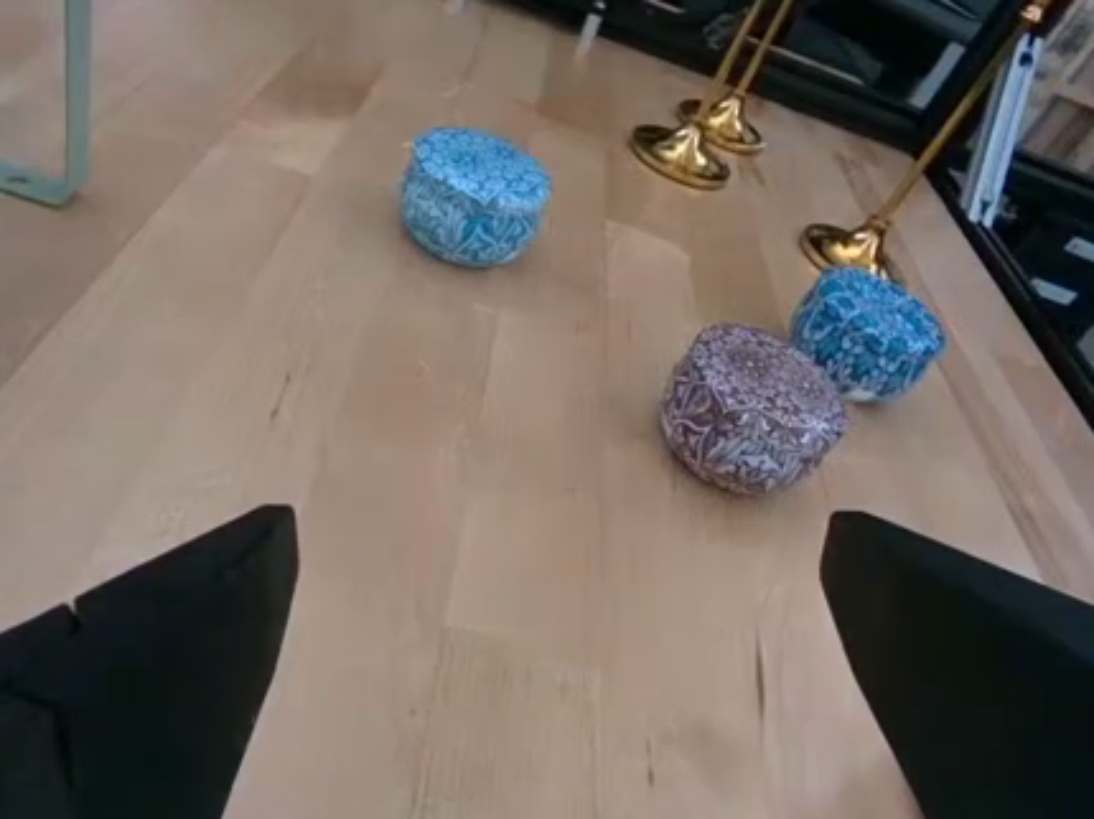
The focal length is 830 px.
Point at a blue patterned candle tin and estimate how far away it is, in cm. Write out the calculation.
Location: (477, 192)
Edges: (405, 176), (541, 221)
Size in pixels = sqrt((541 - 405)^2 + (221 - 176)^2) = 143 px
Physical size ≈ 6.0 cm
Depth = focal length * physical size / size in pixels = 830 * 6.0 / 143 = 34.8 cm
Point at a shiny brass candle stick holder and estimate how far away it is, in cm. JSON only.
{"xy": [838, 247], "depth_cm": 49.0}
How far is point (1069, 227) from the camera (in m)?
0.74
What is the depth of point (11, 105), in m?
0.35
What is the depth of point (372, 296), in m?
0.33
